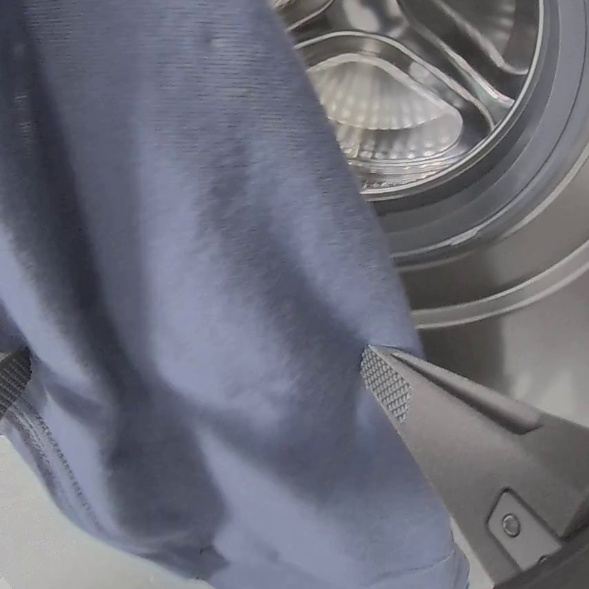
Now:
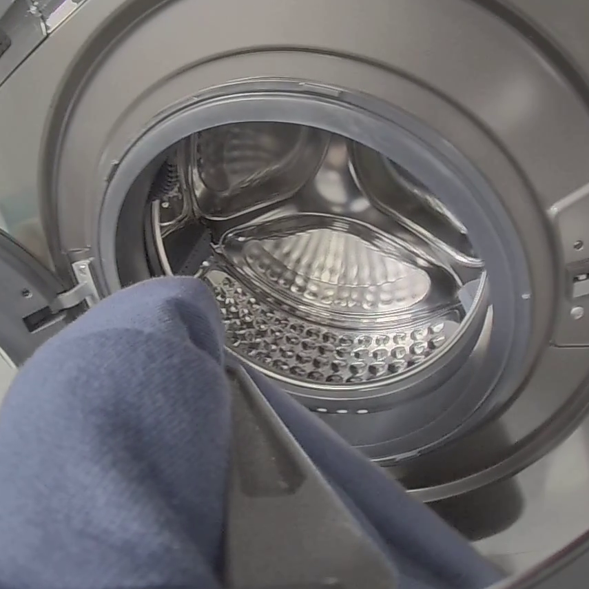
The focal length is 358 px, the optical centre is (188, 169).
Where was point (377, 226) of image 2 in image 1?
[412, 52]
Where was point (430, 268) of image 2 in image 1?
[464, 108]
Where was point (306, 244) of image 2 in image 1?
[335, 75]
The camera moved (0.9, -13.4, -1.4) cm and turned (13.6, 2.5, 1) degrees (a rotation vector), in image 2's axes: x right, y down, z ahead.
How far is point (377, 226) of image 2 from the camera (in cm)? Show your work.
Match in image 1: (412, 52)
Lens distortion: too large to triangulate
Depth ≈ 45.7 cm
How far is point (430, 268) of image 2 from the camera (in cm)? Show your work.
Match in image 1: (464, 108)
Lens distortion: too large to triangulate
Depth ≈ 43.2 cm
